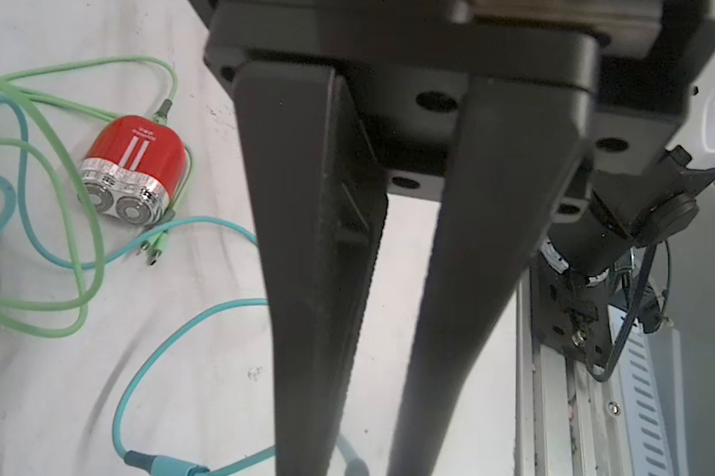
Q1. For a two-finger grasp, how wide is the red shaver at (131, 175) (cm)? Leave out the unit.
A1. 5.8

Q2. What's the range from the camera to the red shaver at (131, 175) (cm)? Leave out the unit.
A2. 34.5

